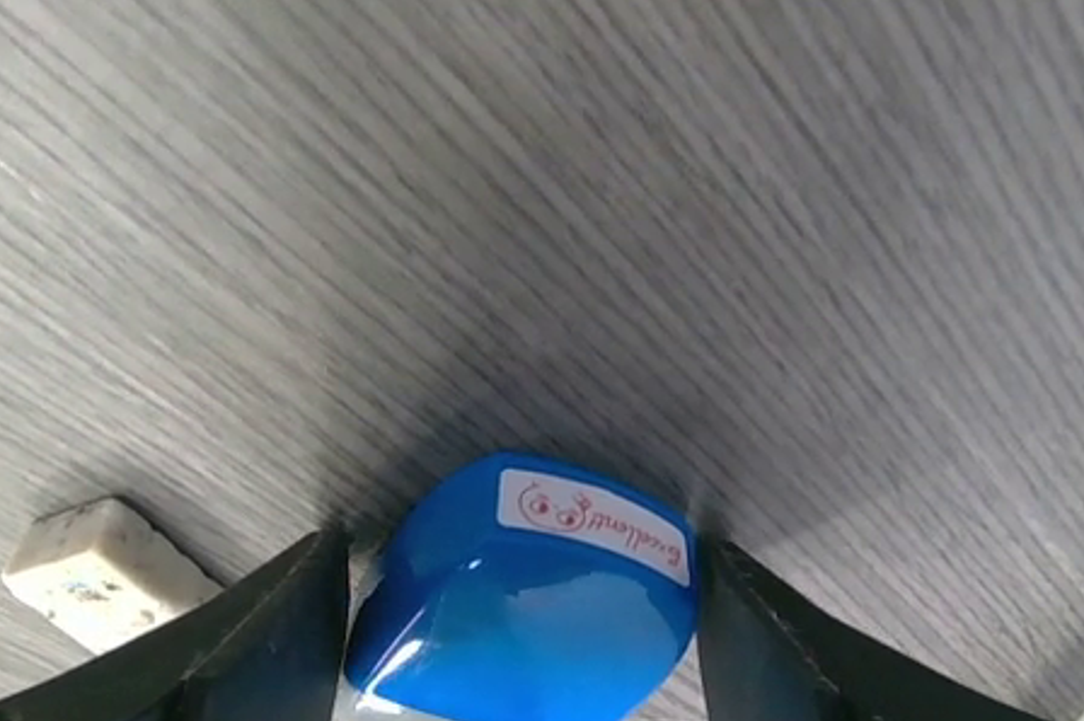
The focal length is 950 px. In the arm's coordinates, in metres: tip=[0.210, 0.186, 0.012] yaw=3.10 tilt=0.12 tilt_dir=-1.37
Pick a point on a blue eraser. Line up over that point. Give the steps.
Blue eraser: at (521, 635)
Spot straight below the gripper: (518, 546)
Error right in the image ≈ 0.001 m
Error up in the image ≈ 0.004 m
Image right, in the arm's axes = (cos(yaw), sin(yaw)) = (cos(3.10), sin(3.10)) = (-0.999, 0.042)
Image up, in the arm's axes = (-sin(yaw), cos(yaw)) = (-0.042, -0.999)
Move = error right × image right + error up × image up = 0.001 × (-0.999, 0.042) + 0.004 × (-0.042, -0.999) = (-0.001, -0.004) m
New position = tip + move = (0.210, 0.186) + (-0.001, -0.004) = (0.209, 0.182) m
Distance to move = √((-0.001)² + (-0.004)²) = 0.004 m
Lined up before moving (within 0.02 m)? 0.004 < 0.02, so yes
